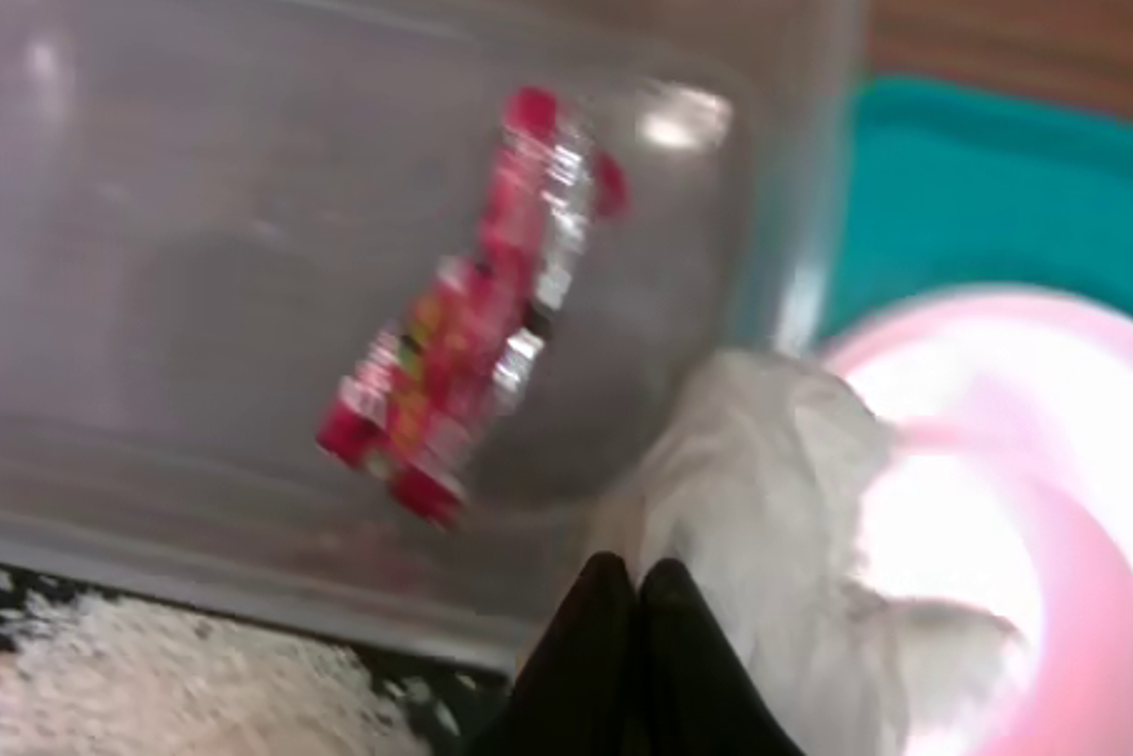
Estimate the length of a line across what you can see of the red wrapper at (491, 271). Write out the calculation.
Physical size ≈ 12.1 cm
Edge pixels: (384, 478), (572, 116)
Size in pixels = √((572 − 384)² + (478 − 116)²) = 408 px
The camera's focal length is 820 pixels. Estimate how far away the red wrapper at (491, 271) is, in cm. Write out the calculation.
Distance = focal length × physical size ÷ size in pixels = 820 × 12.1 ÷ 408 = 24.3 cm
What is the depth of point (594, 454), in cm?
27.5
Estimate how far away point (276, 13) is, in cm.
28.9
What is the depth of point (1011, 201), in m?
0.290
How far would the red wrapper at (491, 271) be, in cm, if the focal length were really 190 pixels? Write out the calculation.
Distance = focal length × physical size ÷ size in pixels = 190 × 12.1 ÷ 408 = 5.6 cm
